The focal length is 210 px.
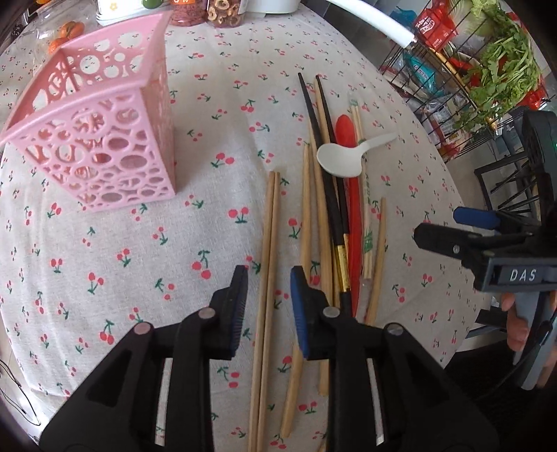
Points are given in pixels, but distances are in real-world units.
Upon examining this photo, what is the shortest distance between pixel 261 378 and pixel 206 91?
0.790 ft

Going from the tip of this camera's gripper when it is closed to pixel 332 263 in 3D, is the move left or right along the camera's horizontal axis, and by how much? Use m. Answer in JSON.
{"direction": "right", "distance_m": 0.046}

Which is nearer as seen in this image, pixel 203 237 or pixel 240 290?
pixel 240 290

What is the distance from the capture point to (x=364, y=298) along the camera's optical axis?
0.483ft

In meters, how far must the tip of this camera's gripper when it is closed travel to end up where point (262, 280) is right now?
0.008

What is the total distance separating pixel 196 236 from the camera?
13.4 centimetres

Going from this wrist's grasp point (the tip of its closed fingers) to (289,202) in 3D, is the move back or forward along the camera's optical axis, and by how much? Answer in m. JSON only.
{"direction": "forward", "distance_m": 0.027}

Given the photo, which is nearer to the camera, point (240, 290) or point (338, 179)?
point (240, 290)

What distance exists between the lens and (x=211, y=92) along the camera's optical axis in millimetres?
173

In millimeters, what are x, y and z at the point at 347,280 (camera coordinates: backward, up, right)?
(-139, -43, 55)

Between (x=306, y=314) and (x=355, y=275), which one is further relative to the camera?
(x=355, y=275)

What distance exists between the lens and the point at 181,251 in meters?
0.13

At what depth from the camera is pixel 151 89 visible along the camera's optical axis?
6.4 cm

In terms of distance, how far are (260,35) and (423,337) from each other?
0.42 metres

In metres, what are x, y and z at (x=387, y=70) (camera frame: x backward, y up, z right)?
(-0.382, 0.376, 0.299)

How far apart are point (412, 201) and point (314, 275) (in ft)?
0.47

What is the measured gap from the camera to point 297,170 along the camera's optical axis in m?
0.17

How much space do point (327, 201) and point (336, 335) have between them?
0.357ft

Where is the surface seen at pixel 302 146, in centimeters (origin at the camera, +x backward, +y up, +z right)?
(-17.7, 6.2, 2.9)

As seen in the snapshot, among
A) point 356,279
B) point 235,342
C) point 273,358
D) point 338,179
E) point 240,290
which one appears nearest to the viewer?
point 235,342

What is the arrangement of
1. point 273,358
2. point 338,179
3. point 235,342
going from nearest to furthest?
point 235,342, point 273,358, point 338,179

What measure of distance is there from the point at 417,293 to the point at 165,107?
0.825ft

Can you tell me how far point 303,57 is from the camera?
0.23 metres

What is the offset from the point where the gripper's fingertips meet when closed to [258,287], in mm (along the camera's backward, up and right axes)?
(-3, -10, -7)

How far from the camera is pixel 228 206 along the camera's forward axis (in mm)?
146

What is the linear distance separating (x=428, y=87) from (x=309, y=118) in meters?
0.36

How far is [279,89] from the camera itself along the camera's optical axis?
19.5 cm
